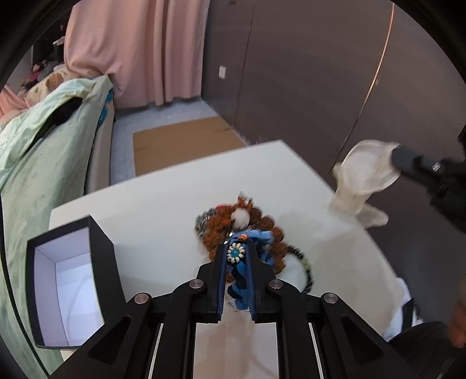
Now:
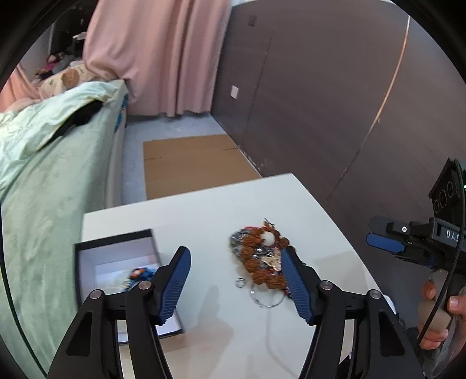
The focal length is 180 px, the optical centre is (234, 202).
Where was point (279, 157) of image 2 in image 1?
[273, 133]
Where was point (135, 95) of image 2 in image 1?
[121, 88]
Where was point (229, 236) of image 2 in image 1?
[196, 219]
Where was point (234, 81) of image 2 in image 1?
[221, 61]
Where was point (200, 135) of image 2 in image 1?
[191, 120]
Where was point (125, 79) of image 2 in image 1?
[109, 74]
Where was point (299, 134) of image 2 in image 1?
[292, 105]
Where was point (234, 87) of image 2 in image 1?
[221, 68]
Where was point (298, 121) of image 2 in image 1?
[289, 92]
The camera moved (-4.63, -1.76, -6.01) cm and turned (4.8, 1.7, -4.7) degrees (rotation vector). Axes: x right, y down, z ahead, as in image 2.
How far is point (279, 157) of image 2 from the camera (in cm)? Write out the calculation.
Match in image 1: (273, 133)
Lens distortion: too large to triangulate
Depth by eye ≈ 94.0 cm
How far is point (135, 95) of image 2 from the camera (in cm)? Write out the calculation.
Match in image 1: (121, 88)
Lens distortion: too large to triangulate
Depth by eye ≈ 110.8 cm
